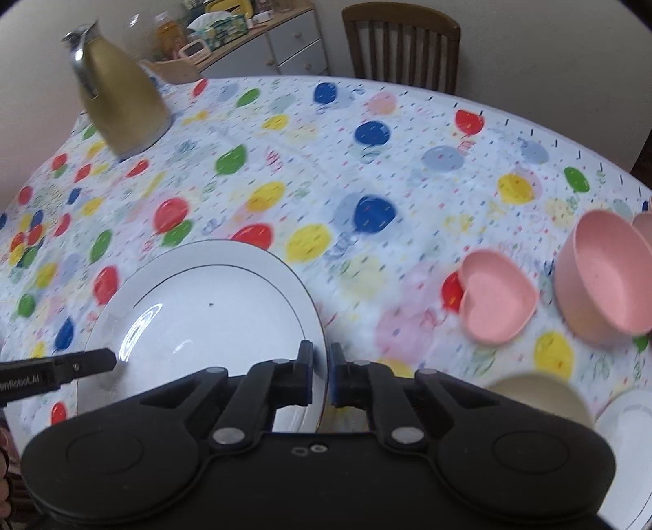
* **pixel (307, 285) depth (from camera) (metres):** 0.252
* **pixel (112, 87) or pixel (278, 252) farther away:** pixel (112, 87)
* **3D dist pixel (351, 124) to pixel (113, 381) (metres):** 0.372
* **3D distance between pixel (216, 332) and pixel (307, 285) (metres):** 0.093
* **sensor-to-pixel (351, 124) distance (metres):** 0.348
* **lens-to-pixel (113, 381) distance (metres):** 0.172
* **distance from pixel (278, 252) to pixel (112, 87) (metres):** 0.419
* **depth reading for pixel (109, 358) (metres):** 0.170
